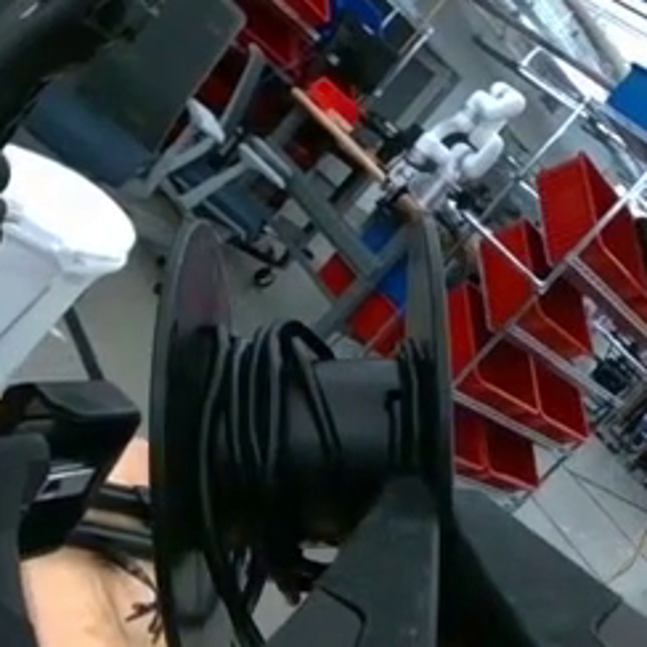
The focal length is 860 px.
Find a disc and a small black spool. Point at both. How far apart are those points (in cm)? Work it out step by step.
Disc: pixel (192, 316), depth ≈ 12.1 cm
Small black spool: pixel (287, 425), depth ≈ 11.8 cm
Offset in the image plane ≈ 2.0 cm
Depth offset = 12.1 − 11.8 = 0.3 cm
Total distance = √(offset in the image plane² + depth offset²) = √(2.0² + 0.3²) = 2.0 cm
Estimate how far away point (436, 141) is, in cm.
355.7
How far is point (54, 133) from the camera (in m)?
2.58
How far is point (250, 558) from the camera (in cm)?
12.1
